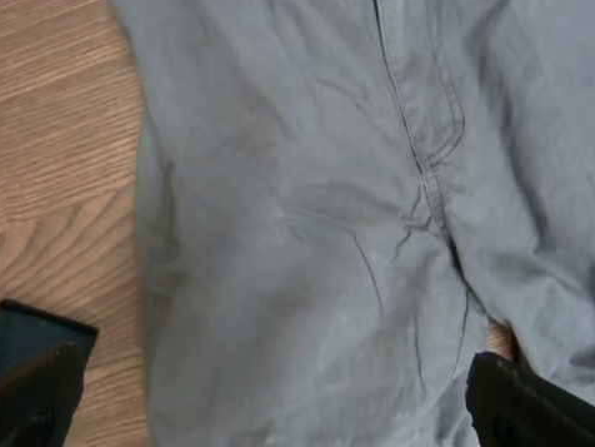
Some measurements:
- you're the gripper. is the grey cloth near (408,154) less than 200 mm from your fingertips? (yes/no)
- No
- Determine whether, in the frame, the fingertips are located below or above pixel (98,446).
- Above
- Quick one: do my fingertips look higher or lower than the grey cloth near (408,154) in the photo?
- Lower
